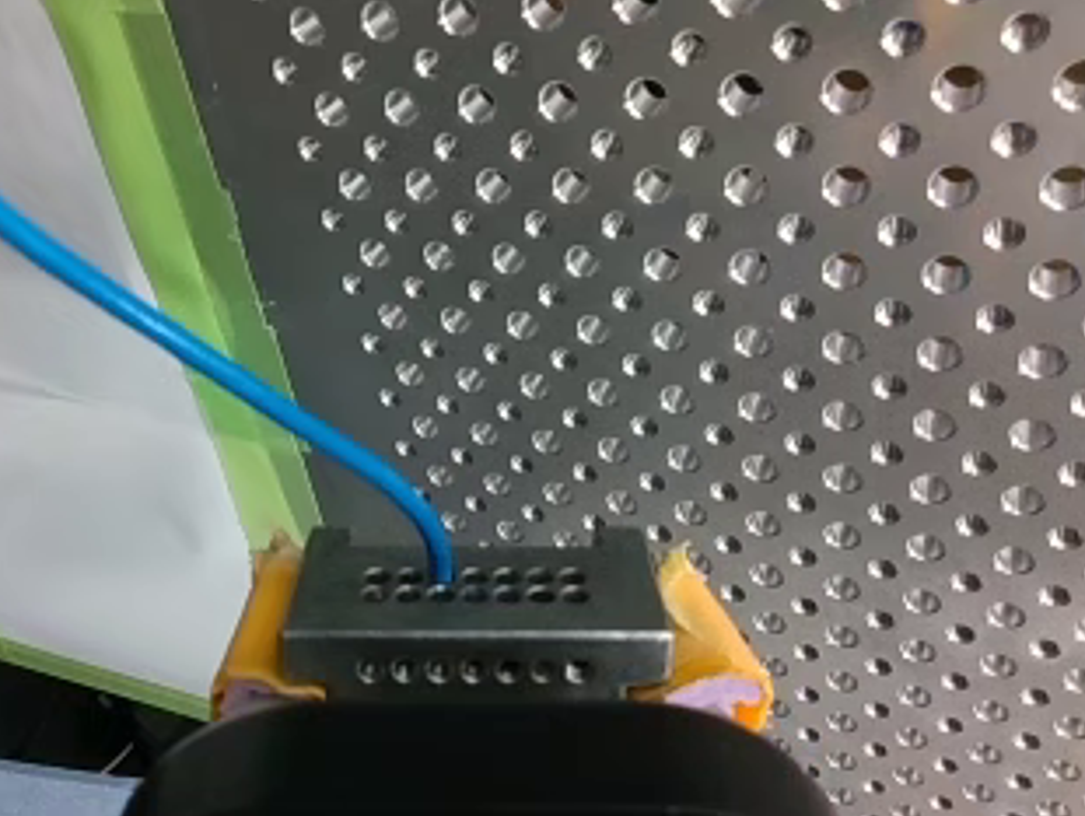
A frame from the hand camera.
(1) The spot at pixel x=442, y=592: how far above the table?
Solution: 14.4 centimetres.
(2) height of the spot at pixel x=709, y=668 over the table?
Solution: 13.9 centimetres.
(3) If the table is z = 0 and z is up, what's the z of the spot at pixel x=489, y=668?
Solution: 15.0 centimetres.
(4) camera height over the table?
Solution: 20.9 centimetres.
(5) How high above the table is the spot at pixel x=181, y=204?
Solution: 0.0 centimetres.
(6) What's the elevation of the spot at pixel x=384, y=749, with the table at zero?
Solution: 17.3 centimetres.
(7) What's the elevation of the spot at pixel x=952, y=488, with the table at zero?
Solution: 0.0 centimetres.
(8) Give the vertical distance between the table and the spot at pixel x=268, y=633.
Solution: 15.4 centimetres.
